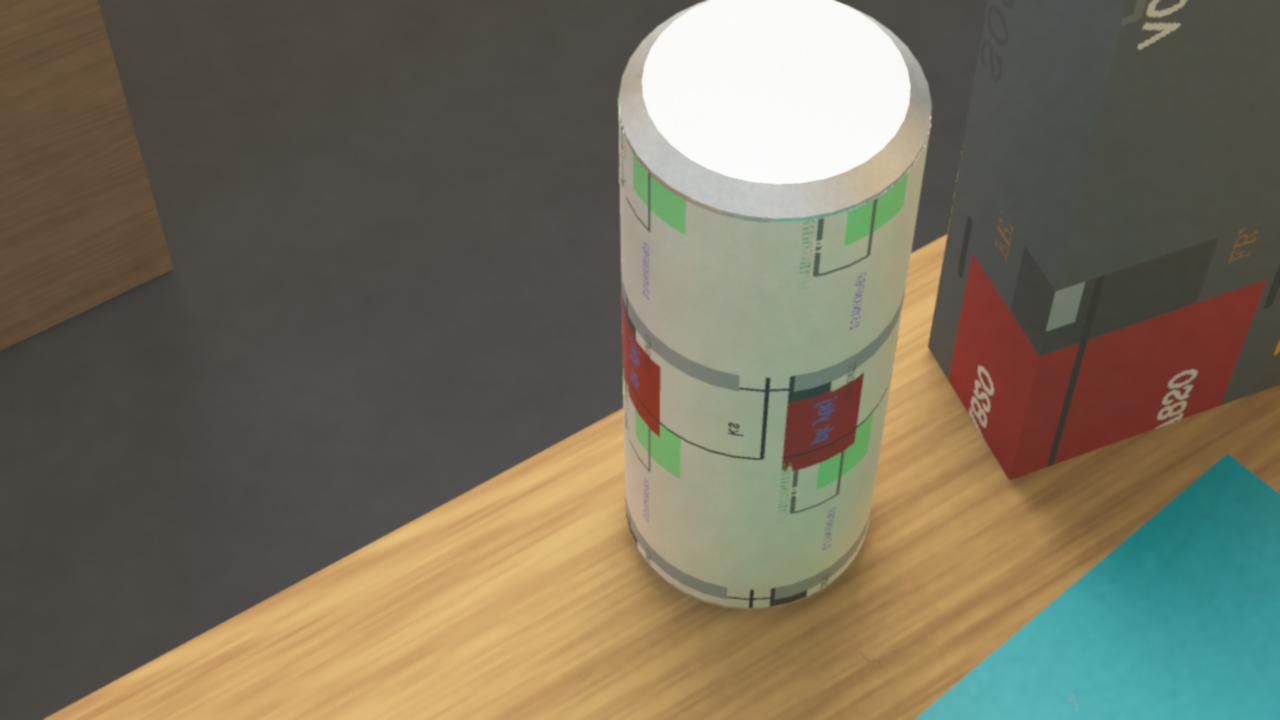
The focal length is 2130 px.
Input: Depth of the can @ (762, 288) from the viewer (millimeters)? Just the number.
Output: 359
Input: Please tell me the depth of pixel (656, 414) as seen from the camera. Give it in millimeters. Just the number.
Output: 405
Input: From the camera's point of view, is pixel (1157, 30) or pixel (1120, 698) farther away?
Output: pixel (1120, 698)
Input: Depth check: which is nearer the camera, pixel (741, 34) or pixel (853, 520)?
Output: pixel (741, 34)
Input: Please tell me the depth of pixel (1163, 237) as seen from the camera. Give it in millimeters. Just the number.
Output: 415
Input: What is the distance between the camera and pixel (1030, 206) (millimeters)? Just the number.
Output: 414
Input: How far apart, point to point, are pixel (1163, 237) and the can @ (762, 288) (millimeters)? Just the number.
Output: 100
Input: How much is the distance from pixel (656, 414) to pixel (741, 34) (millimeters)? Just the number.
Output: 79
